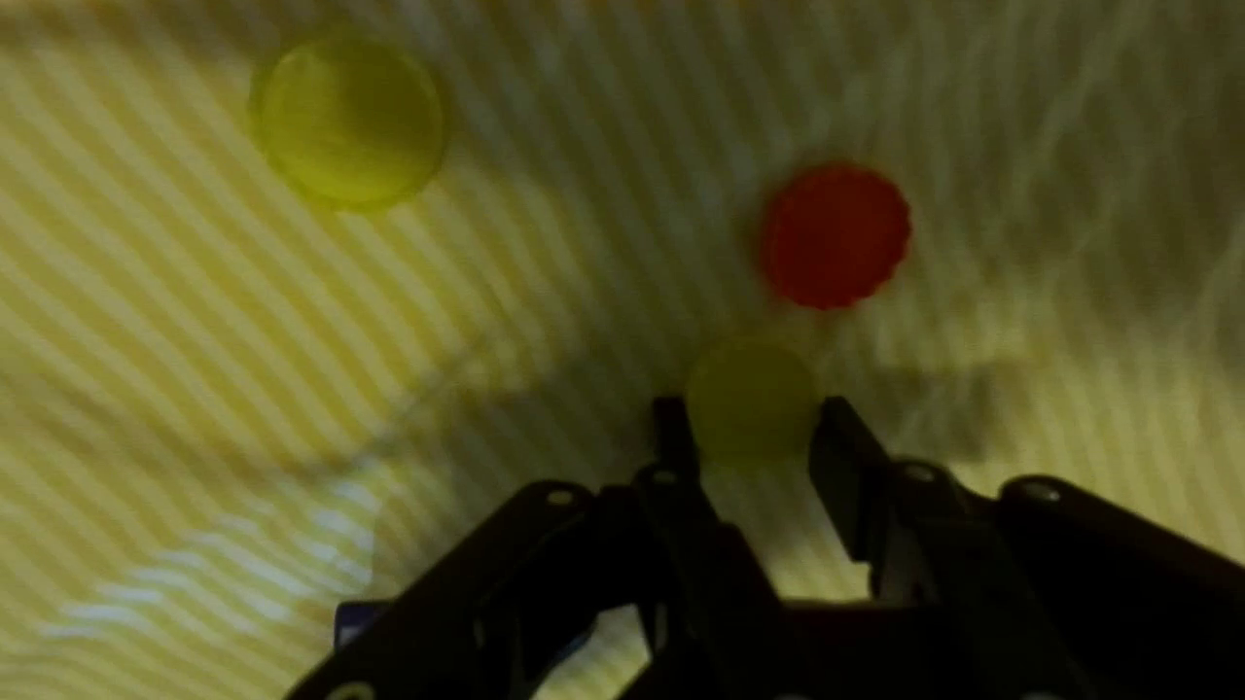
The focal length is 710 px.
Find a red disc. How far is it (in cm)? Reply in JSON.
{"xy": [836, 227], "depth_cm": 14.6}
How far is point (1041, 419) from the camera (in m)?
0.18
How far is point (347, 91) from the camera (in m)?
0.13
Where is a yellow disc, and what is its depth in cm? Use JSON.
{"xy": [343, 100], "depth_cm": 12.7}
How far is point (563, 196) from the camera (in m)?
0.14
